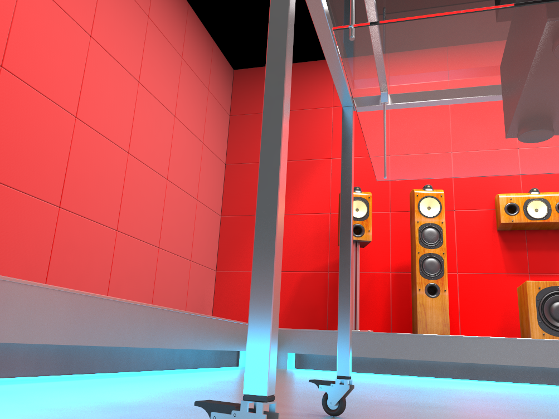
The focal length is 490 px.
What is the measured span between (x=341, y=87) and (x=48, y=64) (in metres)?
1.96

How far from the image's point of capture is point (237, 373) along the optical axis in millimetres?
2325

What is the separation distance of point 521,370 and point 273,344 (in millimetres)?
2996

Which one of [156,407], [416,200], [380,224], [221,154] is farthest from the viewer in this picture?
[221,154]

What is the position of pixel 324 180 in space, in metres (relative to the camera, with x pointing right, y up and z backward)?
(0.39, 0.25, -4.29)

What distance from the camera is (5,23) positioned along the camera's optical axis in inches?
86.7

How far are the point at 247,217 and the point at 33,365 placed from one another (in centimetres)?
294

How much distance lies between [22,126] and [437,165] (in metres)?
2.02

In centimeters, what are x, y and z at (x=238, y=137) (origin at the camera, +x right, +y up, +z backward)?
(-39, 68, -465)

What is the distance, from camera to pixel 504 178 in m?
3.87

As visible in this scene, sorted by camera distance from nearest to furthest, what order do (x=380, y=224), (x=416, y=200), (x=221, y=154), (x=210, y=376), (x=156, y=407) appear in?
(x=156, y=407)
(x=210, y=376)
(x=416, y=200)
(x=380, y=224)
(x=221, y=154)

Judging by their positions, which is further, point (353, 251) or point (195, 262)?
point (195, 262)

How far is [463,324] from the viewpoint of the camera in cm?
366

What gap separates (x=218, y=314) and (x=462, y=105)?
374 cm

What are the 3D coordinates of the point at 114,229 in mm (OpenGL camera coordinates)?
(-979, -117, -2937)

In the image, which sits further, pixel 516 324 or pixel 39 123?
pixel 516 324

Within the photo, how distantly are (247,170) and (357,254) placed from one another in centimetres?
148

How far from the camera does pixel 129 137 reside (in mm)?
3112

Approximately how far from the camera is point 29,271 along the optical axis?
2.30 metres

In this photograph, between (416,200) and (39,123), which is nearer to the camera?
(39,123)

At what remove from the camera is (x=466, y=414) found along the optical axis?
1.11 metres

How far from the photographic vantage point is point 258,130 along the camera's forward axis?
4.61 m

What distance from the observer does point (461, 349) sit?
2.91 m
